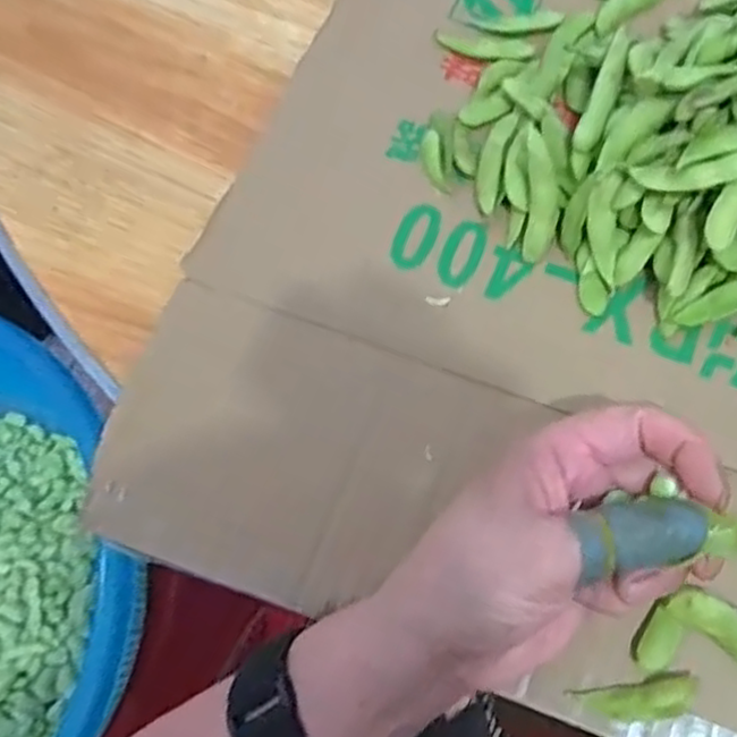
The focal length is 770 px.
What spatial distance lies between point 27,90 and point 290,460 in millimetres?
255

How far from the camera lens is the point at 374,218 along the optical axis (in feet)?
1.197

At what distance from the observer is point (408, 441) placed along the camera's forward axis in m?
0.338

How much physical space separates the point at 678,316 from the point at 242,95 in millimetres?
254

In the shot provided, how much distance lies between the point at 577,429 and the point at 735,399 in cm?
13.6

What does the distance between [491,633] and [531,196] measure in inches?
7.54

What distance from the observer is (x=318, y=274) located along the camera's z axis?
0.363 metres

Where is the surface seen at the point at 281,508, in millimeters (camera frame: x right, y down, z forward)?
(-33, 59, 342)

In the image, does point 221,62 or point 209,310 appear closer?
point 209,310

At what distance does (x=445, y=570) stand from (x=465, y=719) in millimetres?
312

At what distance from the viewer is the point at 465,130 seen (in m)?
0.374

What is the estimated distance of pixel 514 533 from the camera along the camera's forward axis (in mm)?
247

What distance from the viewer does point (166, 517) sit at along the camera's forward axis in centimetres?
35.0

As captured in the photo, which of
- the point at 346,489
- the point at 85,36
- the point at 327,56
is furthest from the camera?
the point at 85,36

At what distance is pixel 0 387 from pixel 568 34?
1.678ft

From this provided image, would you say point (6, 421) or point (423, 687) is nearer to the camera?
point (423, 687)

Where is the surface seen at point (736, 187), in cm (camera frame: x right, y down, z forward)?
(14.9, -7.4, 28.5)

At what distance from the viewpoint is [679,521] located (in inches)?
9.55

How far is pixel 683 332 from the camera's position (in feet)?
1.057

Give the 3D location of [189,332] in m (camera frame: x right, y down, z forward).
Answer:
(-0.075, -0.017, 0.368)

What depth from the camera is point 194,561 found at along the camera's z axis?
342 mm

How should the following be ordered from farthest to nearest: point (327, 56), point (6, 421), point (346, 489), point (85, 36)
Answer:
point (6, 421) > point (85, 36) > point (327, 56) > point (346, 489)

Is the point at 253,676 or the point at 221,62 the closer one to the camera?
the point at 253,676
